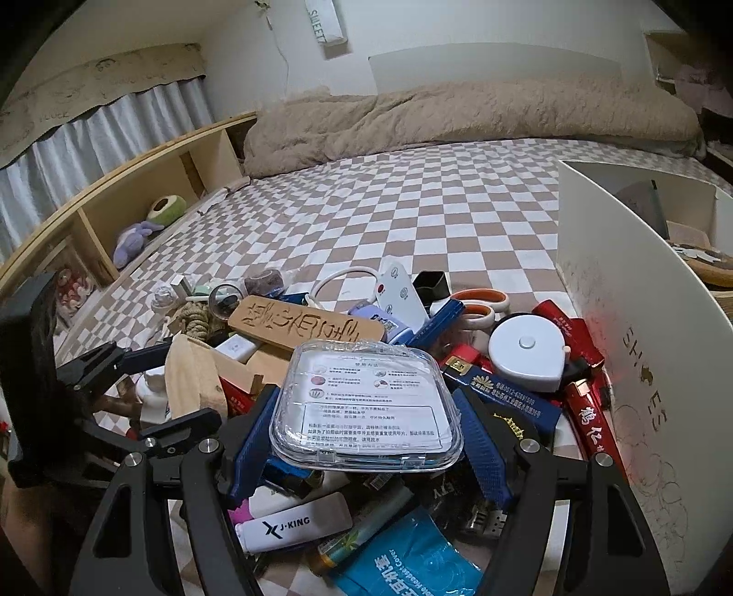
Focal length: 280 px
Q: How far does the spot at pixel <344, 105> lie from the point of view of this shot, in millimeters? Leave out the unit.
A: 834
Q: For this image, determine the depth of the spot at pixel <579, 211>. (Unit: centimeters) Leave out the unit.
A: 16.4
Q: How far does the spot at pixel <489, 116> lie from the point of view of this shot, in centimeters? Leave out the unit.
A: 65.9
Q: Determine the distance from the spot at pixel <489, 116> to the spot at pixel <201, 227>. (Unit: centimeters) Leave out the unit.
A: 93.1
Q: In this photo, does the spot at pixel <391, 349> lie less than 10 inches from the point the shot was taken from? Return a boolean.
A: True
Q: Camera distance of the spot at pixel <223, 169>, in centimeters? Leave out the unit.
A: 97.8
